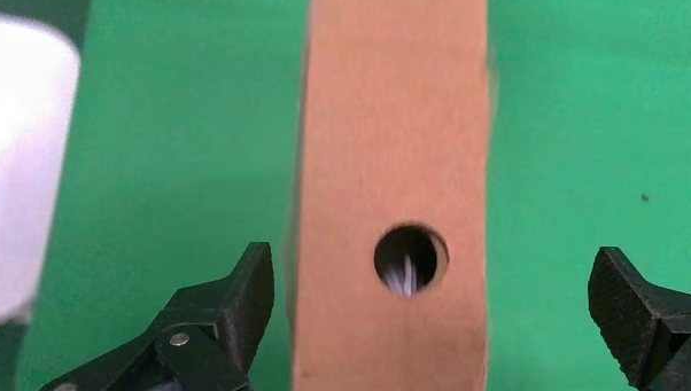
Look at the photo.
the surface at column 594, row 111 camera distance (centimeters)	37.1
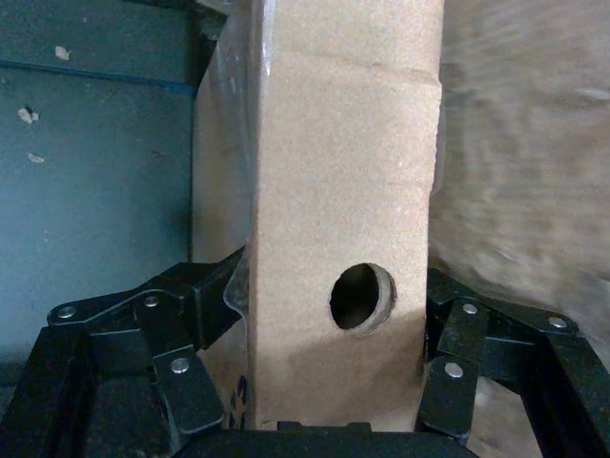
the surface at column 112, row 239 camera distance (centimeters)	26.6
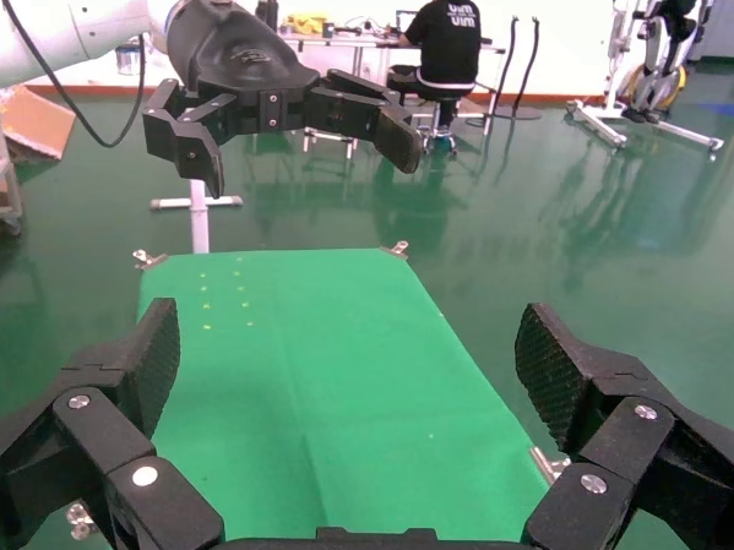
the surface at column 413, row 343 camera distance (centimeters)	114.5
